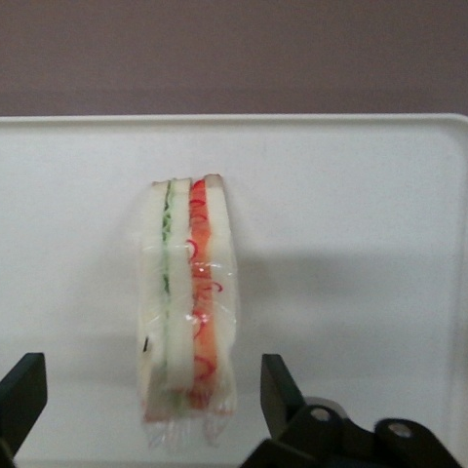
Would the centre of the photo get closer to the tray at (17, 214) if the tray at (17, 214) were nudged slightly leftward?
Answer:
no
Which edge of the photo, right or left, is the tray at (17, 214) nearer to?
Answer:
left
